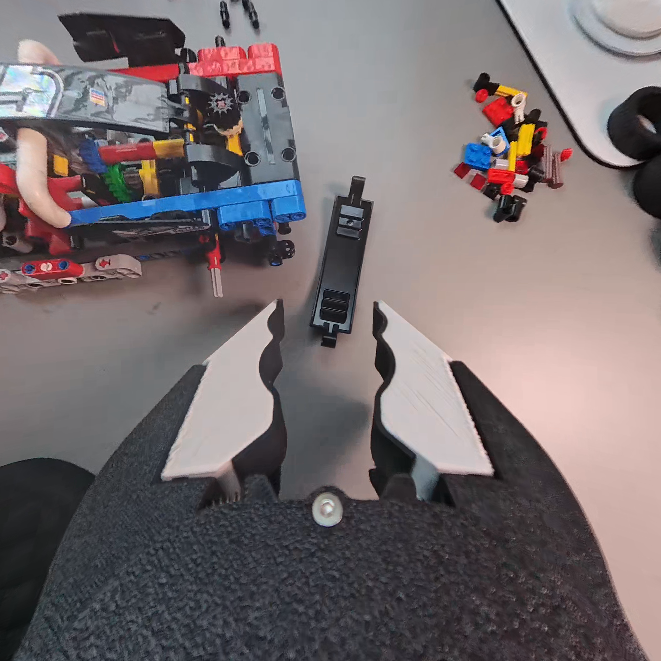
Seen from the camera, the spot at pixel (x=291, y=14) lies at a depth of 194mm.
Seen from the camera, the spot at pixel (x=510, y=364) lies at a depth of 168mm.
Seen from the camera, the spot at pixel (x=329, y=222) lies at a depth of 174mm.
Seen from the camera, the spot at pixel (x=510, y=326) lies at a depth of 171mm.
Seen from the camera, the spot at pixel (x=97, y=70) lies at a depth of 107mm.
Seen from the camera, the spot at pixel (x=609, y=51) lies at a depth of 201mm.
